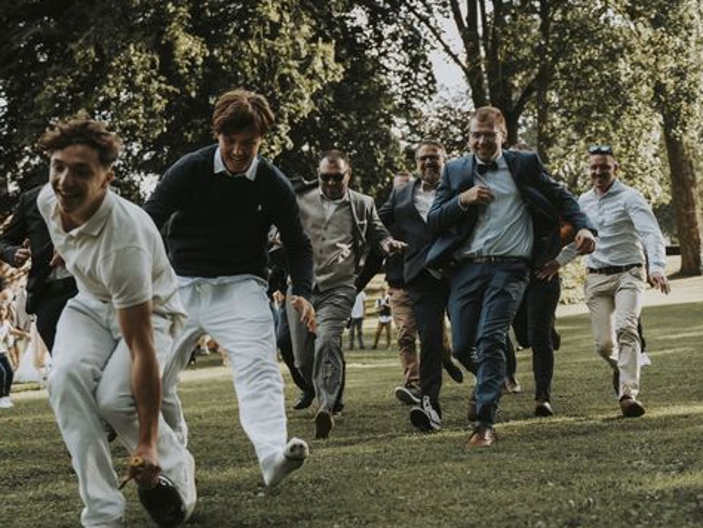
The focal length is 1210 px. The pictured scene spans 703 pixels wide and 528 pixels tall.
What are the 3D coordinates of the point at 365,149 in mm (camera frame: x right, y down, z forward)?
(359, -2948, 31098)

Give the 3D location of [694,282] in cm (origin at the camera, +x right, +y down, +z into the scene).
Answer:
(1302, 71, 4605)

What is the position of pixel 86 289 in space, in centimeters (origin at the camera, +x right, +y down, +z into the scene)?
(-118, 12, 534)

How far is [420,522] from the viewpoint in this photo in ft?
17.3

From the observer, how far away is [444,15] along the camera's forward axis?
35697 millimetres

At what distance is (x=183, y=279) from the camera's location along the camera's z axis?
253 inches

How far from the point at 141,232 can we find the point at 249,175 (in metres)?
1.38

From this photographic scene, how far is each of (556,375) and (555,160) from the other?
2187 cm

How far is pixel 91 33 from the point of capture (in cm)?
2453

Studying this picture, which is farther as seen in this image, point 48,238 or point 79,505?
point 48,238

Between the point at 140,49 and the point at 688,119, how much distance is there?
16.7 meters

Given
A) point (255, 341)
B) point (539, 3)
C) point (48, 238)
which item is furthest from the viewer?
point (539, 3)

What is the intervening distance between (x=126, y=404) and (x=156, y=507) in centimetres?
51

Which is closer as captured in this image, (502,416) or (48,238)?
(48,238)

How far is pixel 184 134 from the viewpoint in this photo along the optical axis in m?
28.5

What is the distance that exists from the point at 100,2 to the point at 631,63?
1436cm

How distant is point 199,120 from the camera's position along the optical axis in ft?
92.8

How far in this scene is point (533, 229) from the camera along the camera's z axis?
869 centimetres

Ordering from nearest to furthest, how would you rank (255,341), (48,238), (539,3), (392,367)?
(255,341), (48,238), (392,367), (539,3)

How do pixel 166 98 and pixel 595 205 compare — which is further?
pixel 166 98

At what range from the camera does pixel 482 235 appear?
8.64 metres

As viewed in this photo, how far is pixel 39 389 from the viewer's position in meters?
19.1

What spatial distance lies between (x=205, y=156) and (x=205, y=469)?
232cm
